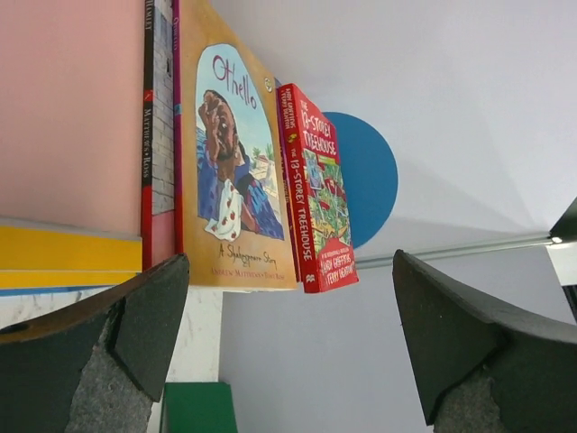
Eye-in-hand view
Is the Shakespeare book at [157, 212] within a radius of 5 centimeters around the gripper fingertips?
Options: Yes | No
No

